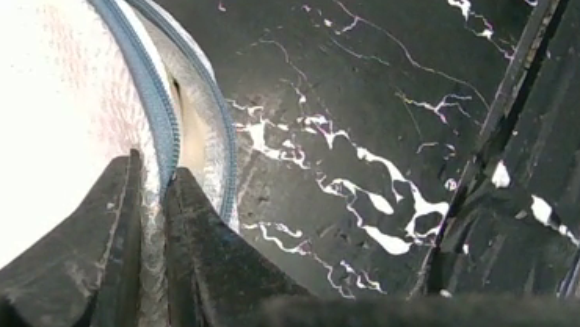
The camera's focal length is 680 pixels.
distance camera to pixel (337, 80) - 35.5 centimeters
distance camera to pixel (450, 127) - 37.9 centimeters
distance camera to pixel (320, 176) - 34.5 centimeters
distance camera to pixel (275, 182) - 33.6 centimeters
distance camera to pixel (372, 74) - 36.4 centimeters
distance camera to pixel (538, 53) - 40.8 centimeters
